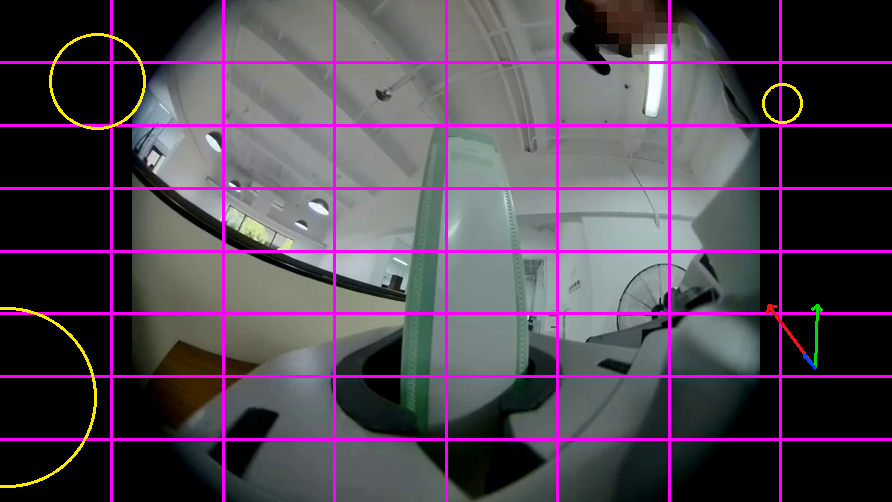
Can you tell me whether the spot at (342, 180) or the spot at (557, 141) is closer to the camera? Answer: the spot at (557, 141)
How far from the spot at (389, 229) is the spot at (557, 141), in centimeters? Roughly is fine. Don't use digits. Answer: three hundred thirty-three centimetres
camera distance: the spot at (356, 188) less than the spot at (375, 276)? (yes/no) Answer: no
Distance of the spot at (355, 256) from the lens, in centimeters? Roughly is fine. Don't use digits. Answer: three hundred fifty-three centimetres
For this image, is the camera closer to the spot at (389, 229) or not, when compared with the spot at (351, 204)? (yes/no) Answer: yes
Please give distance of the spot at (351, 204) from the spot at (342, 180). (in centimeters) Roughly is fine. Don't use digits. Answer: one hundred fourteen centimetres
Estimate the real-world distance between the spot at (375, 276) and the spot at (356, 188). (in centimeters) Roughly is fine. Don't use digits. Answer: two hundred sixty-six centimetres
